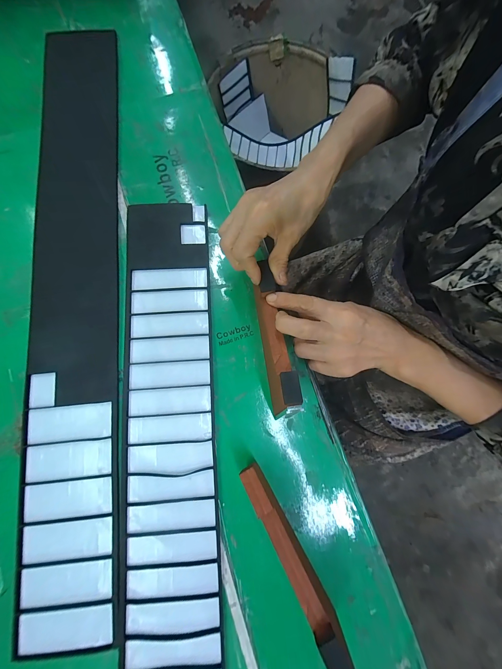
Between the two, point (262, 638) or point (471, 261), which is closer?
point (471, 261)

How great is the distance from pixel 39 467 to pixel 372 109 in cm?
47.3

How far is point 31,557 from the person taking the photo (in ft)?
0.795

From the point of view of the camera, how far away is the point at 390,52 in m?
0.223

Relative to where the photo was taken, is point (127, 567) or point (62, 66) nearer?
point (127, 567)

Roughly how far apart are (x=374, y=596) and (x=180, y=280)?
388 millimetres

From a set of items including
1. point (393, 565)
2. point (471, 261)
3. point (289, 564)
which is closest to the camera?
point (471, 261)

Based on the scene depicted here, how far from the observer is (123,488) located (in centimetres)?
25.5

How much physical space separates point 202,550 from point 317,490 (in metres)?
0.130

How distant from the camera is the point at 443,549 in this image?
36.69 inches

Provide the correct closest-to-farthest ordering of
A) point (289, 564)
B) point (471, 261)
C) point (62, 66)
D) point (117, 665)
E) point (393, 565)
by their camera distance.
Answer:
1. point (471, 261)
2. point (289, 564)
3. point (117, 665)
4. point (62, 66)
5. point (393, 565)

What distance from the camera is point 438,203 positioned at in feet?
0.551

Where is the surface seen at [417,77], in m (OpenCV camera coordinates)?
(0.147, -0.231, 0.222)

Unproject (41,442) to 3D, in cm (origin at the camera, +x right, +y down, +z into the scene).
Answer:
(-22.2, 11.3, 25.6)

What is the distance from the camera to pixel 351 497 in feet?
0.893

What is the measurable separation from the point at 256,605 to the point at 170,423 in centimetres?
19.5

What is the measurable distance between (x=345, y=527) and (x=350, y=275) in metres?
0.296

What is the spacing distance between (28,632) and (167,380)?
0.262m

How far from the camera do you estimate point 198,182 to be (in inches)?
12.62

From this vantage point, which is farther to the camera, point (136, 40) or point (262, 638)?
point (136, 40)

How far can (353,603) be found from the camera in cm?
25.7

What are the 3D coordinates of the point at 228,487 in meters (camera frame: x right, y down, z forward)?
(-0.026, 0.159, 0.263)

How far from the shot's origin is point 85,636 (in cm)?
23.5
